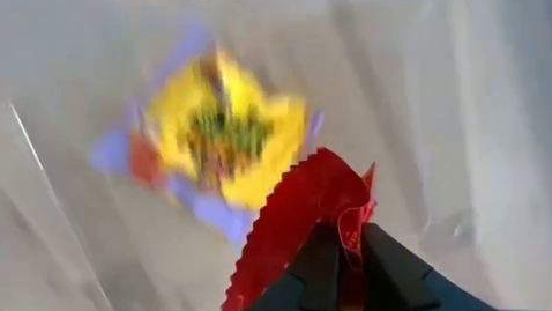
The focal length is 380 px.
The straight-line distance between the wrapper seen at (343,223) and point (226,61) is 11.1 cm.
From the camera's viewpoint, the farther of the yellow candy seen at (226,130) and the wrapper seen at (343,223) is the yellow candy.
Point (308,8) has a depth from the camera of 17.3 cm.
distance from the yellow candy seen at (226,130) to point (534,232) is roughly 18.1 cm
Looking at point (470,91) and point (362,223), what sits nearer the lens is point (362,223).
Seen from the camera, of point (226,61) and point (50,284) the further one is point (50,284).
